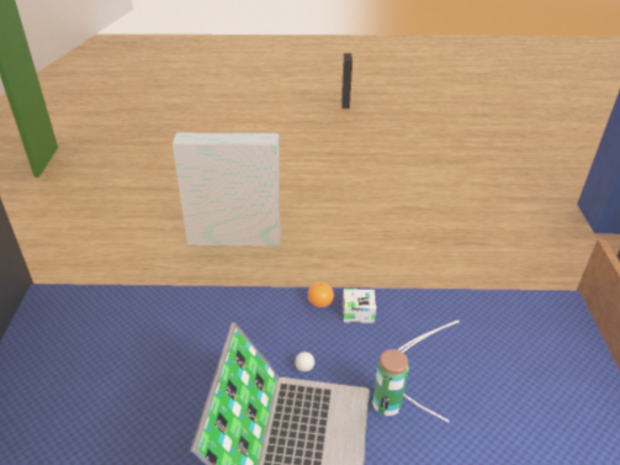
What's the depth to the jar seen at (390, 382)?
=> Around 3.8 ft.
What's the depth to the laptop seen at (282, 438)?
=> Around 3.9 ft.
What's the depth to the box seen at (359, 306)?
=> Around 4.7 ft.
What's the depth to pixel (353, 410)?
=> Around 4.0 ft.
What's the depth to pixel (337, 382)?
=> Around 4.3 ft.
